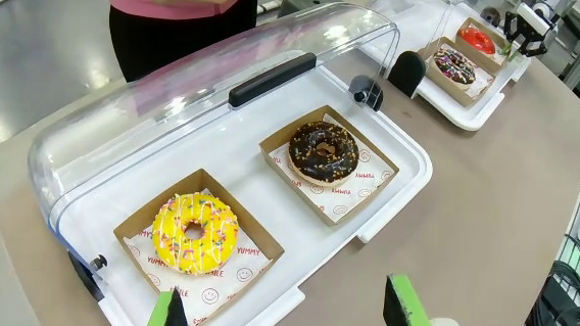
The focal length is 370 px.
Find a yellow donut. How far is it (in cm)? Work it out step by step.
Pixel: (187, 254)
Opposite edges: (154, 229), (237, 237)
Apparent size = √((237 - 154)² + (237 - 229)²) = 83 px
Actual size ≈ 9.2 cm
Depth = focal length × actual size / apparent size = 370 × 9.2 / 83 = 41.0 cm
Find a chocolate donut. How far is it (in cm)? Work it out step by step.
Pixel: (323, 151)
Opposite edges: (289, 153), (357, 153)
Apparent size = 357 - 289 = 68 px
Actual size ≈ 9.2 cm
Depth = focal length × actual size / apparent size = 370 × 9.2 / 68 = 50.1 cm
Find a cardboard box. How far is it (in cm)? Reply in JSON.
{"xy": [282, 136], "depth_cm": 48.6}
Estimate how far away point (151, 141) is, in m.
0.27
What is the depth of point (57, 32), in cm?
195.9
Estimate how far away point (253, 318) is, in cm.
36.3
